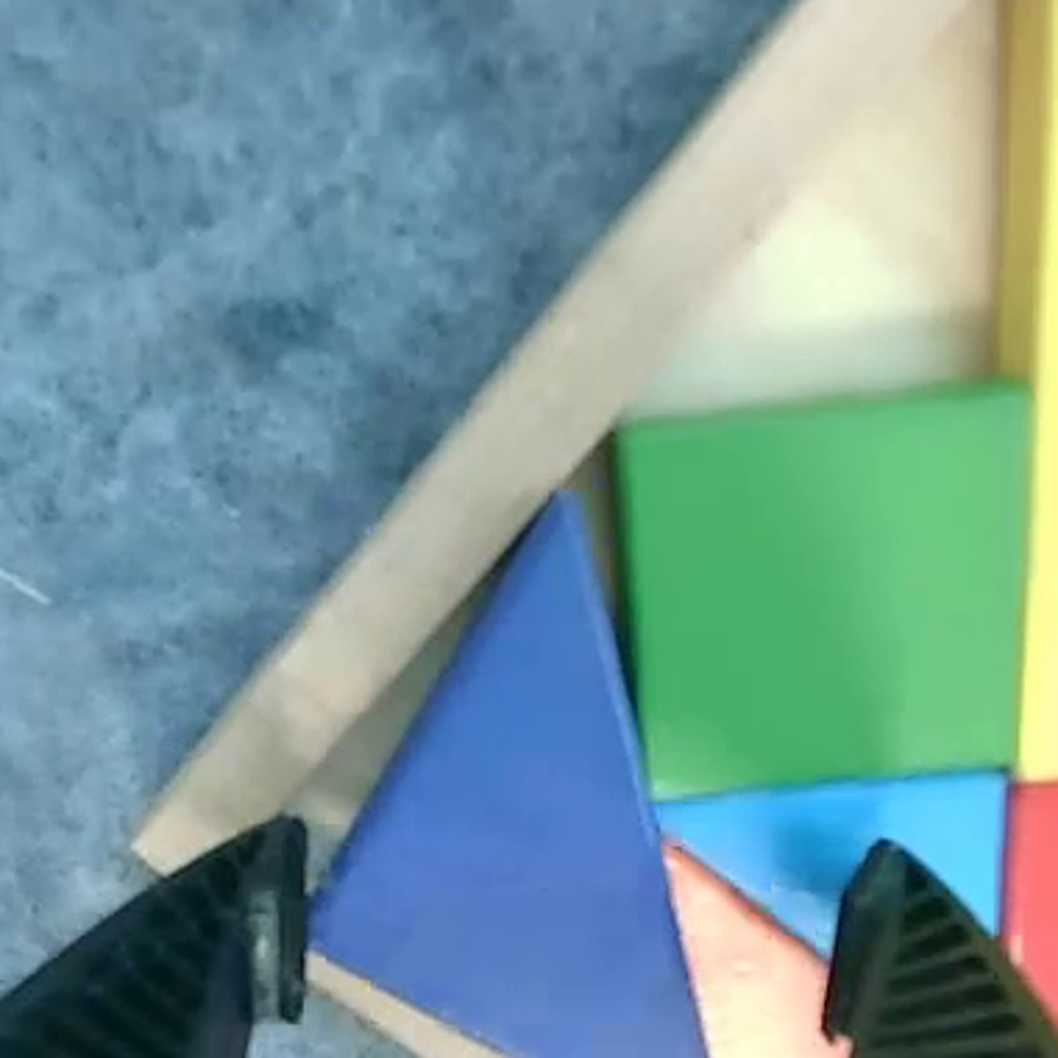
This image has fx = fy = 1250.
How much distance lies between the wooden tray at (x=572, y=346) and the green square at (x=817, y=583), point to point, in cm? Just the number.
3.1
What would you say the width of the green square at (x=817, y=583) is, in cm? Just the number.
3.5
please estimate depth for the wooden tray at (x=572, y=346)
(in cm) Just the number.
10.9
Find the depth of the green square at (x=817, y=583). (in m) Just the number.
0.113
